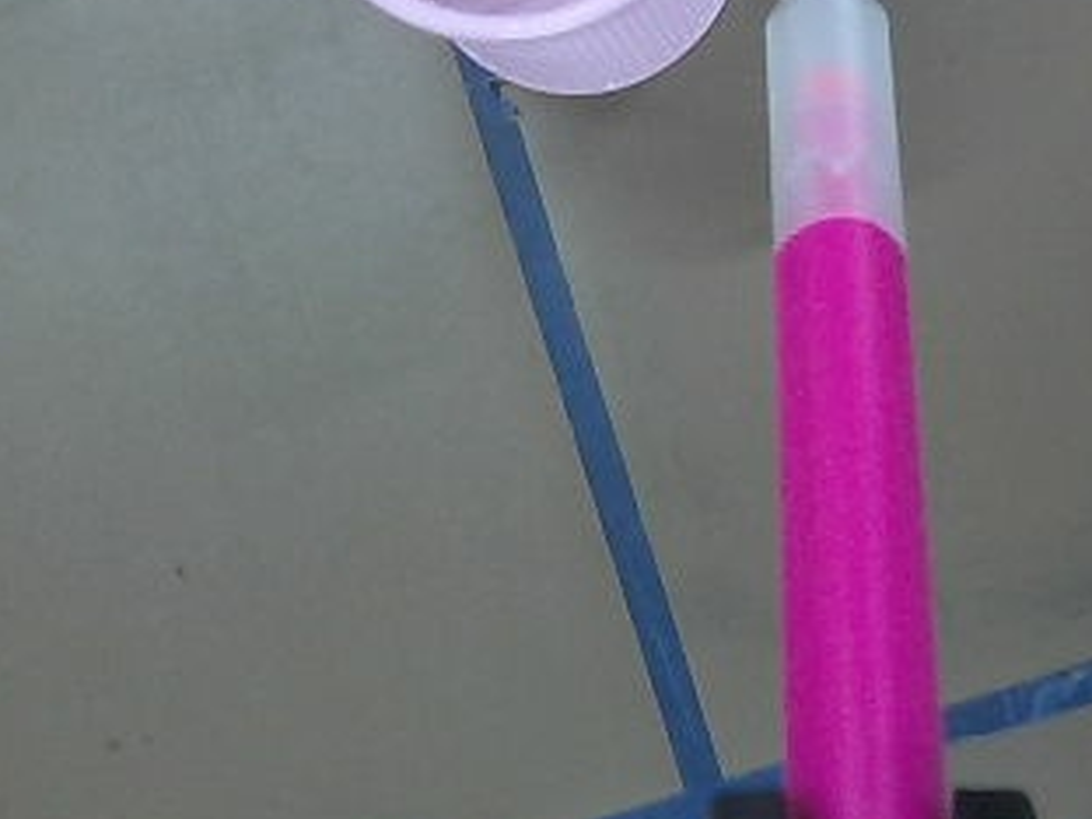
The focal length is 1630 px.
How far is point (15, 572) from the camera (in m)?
0.41
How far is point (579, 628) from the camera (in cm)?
40.4
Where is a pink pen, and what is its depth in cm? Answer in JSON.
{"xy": [869, 810], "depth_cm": 15.2}
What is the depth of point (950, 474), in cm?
40.0
